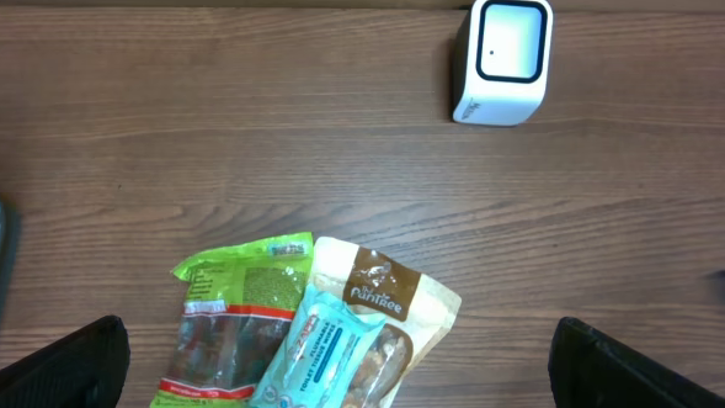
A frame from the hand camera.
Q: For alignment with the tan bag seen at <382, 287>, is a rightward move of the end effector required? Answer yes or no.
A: yes
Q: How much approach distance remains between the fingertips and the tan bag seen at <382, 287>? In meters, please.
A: approx. 0.258 m
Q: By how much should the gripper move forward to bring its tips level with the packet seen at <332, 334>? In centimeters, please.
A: approx. 19.7 cm
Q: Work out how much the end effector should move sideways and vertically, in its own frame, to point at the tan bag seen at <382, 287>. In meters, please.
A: 0.050 m right, then 0.191 m down
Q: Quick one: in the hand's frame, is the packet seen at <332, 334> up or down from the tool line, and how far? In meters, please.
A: 0.194 m down
